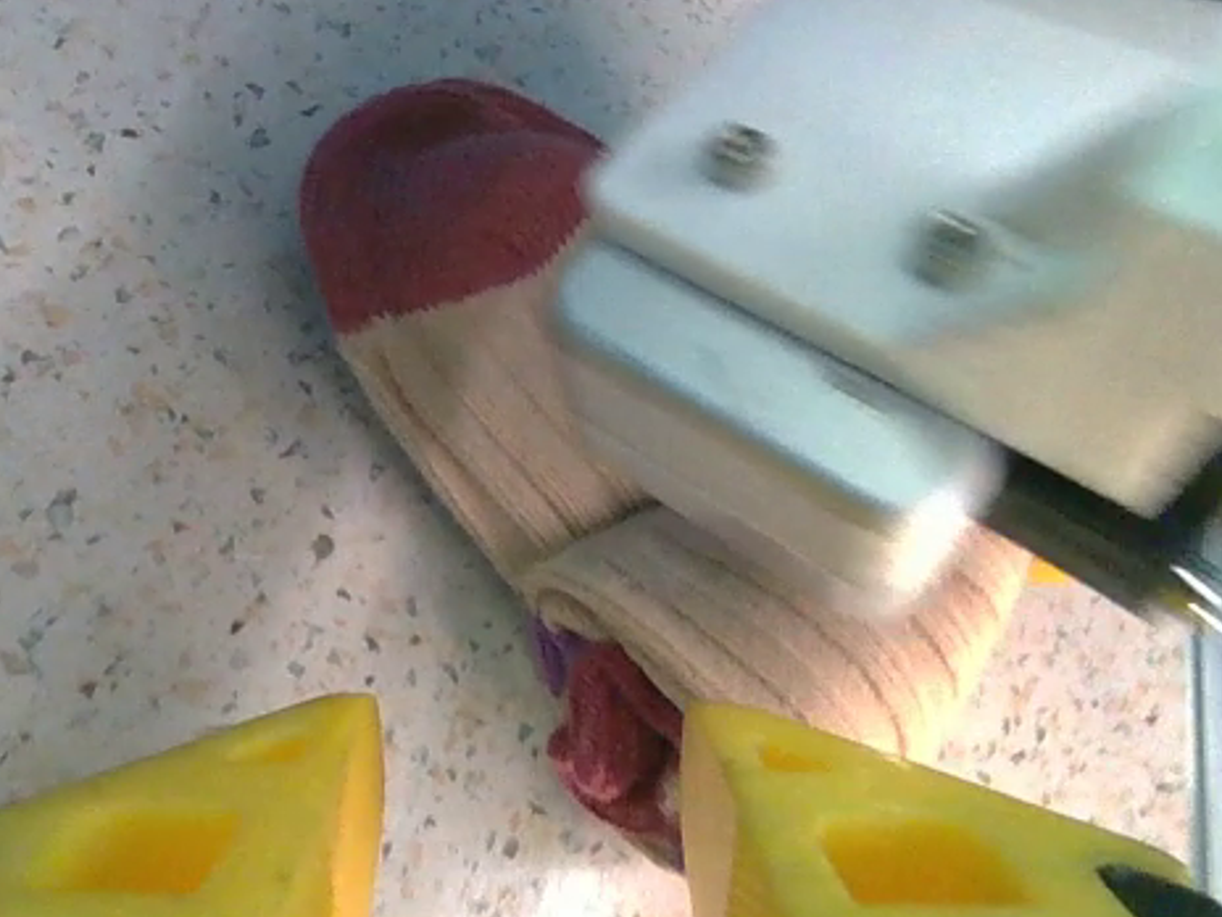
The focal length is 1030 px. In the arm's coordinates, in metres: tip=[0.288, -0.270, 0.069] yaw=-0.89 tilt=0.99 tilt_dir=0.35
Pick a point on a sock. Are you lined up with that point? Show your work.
Sock: pixel (443, 212)
Where the gripper would land if lowered straight down: (341, 792)
Offset right in the image ≈ 0.000 m
Offset up in the image ≈ 0.077 m
Image right, in the arm's axes = (cos(yaw), sin(yaw)) = (cos(-0.89), sin(-0.89)) = (0.629, -0.777)
Image up, in the arm's axes = (-sin(yaw), cos(yaw)) = (0.777, 0.629)
Move = offset right · image right + offset up · image up = 0.000 · (0.629, -0.777) + 0.077 · (0.777, 0.629) = (0.060, 0.048) m
New position = tip + move = (0.288, -0.270) + (0.060, 0.048) = (0.348, -0.222) m
Length of the move = √(0.060² + 0.048²) = 0.077 m
Lined up (within 0.02 m)? 0.077 ≥ 0.02, so no
